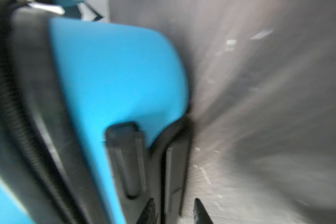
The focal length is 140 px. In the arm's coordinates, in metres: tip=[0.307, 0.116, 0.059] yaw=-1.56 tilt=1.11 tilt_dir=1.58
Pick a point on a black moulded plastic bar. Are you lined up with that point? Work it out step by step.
Black moulded plastic bar: at (173, 182)
Where the gripper would land if lowered straight down: (222, 179)
Gap right in the picture ≈ -0.030 m
Gap up in the picture ≈ -0.018 m
Picture right, in the arm's axes = (cos(yaw), sin(yaw)) = (cos(-1.56), sin(-1.56)) = (0.011, -1.000)
Picture up, in the arm's axes = (-sin(yaw), cos(yaw)) = (1.000, 0.011)
Move = gap right × picture right + gap up × picture up = -0.030 × (0.011, -1.000) + (-0.018) × (1.000, 0.011) = (-0.018, 0.030) m
New position = tip + move = (0.307, 0.116) + (-0.018, 0.030) = (0.289, 0.146) m
Length of the move = √((-0.018)² + 0.030²) = 0.035 m
Lined up (within 0.02 m)? 0.035 ≥ 0.02, so no
